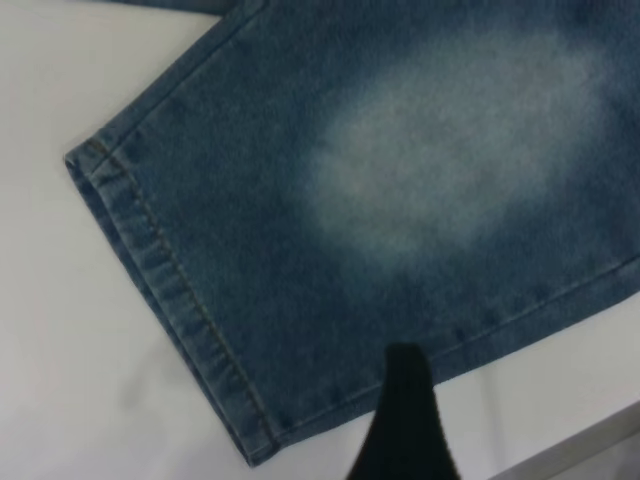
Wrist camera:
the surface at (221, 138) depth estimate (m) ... 0.300
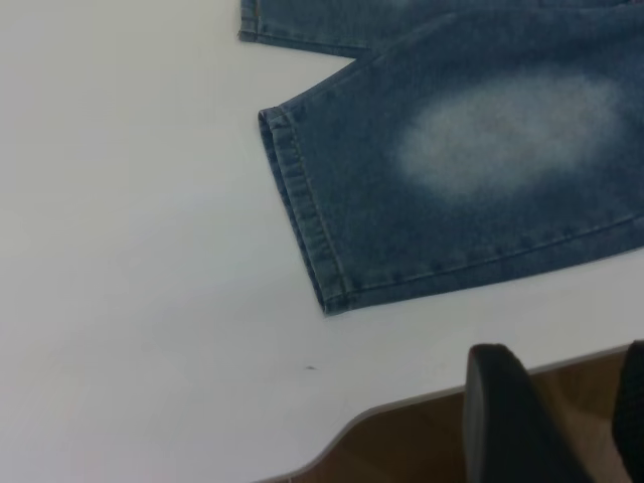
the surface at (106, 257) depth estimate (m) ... 0.461
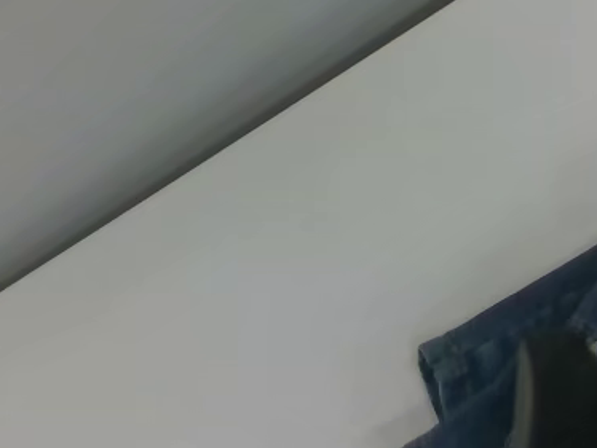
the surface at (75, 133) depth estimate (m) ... 0.570
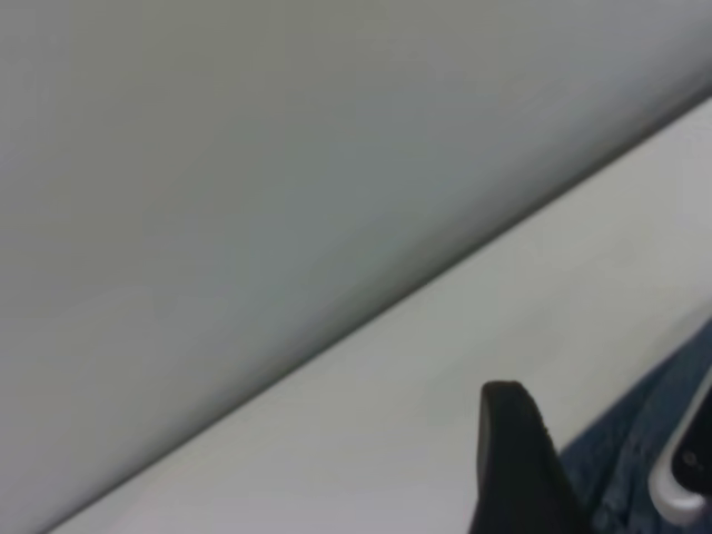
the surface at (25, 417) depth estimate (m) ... 0.507
